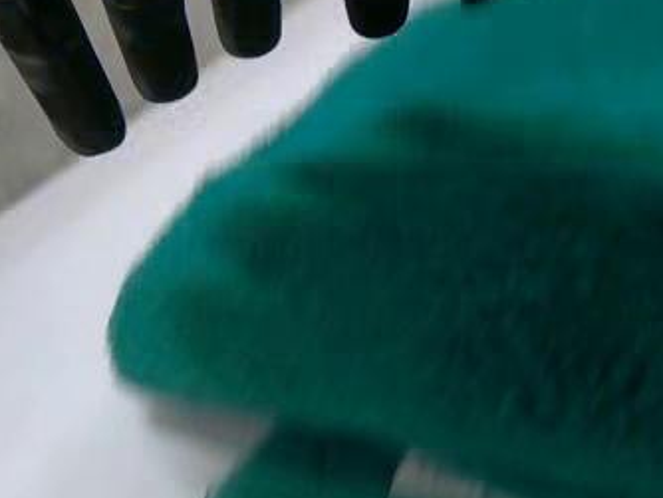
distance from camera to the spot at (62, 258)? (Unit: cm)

41.7 cm, roughly.

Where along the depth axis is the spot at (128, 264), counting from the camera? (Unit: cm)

Somewhere near 35.3 cm.

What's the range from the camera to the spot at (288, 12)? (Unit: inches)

I'd say 28.5 in.

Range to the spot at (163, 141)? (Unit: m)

Estimated at 0.524 m.

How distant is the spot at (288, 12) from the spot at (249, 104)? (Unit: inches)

Straight line: 10.5 in.

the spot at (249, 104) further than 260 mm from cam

Yes.

